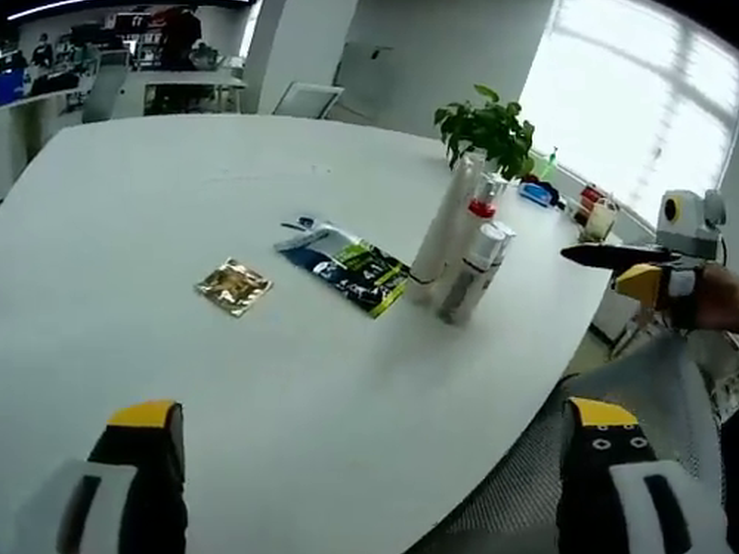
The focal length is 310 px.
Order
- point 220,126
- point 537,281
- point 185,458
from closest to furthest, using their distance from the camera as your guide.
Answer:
point 185,458 → point 537,281 → point 220,126

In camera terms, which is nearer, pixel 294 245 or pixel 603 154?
pixel 294 245

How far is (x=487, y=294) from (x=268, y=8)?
125.74 inches

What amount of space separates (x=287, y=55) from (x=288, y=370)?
2.93 m

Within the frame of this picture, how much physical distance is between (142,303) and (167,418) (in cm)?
22.8

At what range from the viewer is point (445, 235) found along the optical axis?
0.33 metres

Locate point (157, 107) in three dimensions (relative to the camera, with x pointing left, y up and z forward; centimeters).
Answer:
(222.8, 174.0, 232.9)

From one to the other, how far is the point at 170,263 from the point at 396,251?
314mm

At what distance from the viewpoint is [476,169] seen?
29.4cm

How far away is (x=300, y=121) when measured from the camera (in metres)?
1.07

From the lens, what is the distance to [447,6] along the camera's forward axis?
215.4cm

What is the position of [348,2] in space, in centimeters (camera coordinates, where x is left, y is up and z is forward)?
(21.5, 261.3, 210.7)

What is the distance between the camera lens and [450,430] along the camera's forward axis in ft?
0.81

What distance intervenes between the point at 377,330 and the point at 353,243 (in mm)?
162

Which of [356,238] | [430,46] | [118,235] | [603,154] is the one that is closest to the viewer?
[118,235]

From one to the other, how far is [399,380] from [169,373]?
20.5 cm

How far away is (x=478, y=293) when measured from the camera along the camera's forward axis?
0.36 meters

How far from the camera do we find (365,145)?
1.00 m

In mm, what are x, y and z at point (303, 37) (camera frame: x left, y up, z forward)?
(609, 2166, 2176)

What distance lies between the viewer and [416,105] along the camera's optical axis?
275.7 cm

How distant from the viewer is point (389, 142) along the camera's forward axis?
1153 mm

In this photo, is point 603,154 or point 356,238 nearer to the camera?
point 356,238

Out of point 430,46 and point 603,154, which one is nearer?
point 603,154
